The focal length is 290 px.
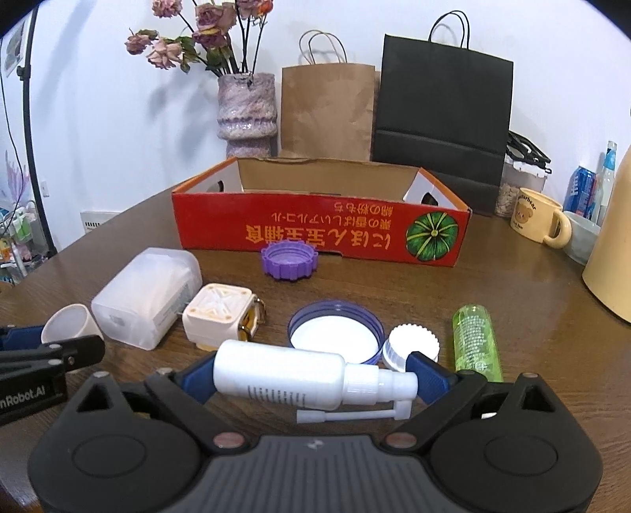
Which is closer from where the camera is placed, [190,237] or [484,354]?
[484,354]

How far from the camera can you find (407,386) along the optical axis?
0.118 metres

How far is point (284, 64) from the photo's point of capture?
53.8 cm

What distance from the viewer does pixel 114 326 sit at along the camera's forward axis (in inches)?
7.22

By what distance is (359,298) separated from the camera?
0.262 m

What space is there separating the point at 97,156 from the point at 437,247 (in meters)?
1.157

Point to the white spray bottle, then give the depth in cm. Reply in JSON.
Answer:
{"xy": [284, 373], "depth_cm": 11.4}

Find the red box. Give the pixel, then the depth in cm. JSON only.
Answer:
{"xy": [320, 233], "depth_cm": 30.5}

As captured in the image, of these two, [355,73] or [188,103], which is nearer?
[355,73]

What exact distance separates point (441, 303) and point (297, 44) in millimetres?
640

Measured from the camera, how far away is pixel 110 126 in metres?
0.712

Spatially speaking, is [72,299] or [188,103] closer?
[72,299]

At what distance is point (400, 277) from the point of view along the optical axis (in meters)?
0.294

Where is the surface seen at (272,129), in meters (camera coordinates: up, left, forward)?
(0.334, 0.096, 0.563)

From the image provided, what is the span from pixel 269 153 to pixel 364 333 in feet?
1.791

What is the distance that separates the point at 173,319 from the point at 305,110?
526 mm

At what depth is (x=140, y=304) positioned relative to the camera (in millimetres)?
185

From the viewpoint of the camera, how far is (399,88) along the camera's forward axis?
0.433 metres

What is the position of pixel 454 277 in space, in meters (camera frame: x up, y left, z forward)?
(0.009, -0.153, 0.301)
